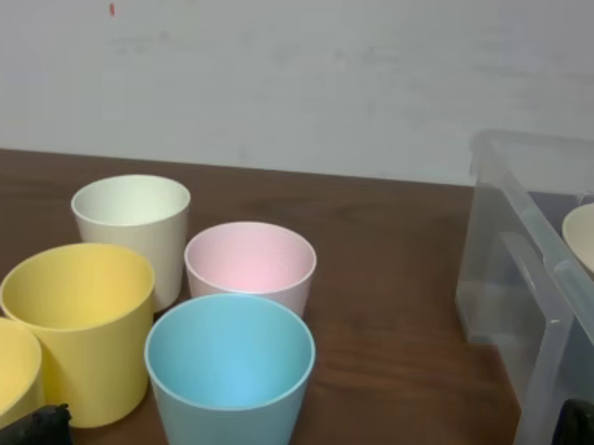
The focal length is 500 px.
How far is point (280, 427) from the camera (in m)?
0.223
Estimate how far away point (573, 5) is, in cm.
51.0
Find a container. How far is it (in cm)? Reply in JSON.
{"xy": [532, 159], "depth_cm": 36.8}
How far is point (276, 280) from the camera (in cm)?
33.6
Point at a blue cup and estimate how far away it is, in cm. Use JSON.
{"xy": [229, 345], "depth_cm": 27.3}
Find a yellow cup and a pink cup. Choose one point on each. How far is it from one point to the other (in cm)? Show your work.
Yellow cup: pixel (75, 294), depth ≈ 29.6 cm
Pink cup: pixel (246, 257), depth ≈ 33.5 cm
Gap across the image ≈ 10.0 cm
Depth gap = 33.5 - 29.6 = 3.9 cm
Distance = √(gap across the image² + depth gap²) = √(10.0² + 3.9²) = 10.7 cm
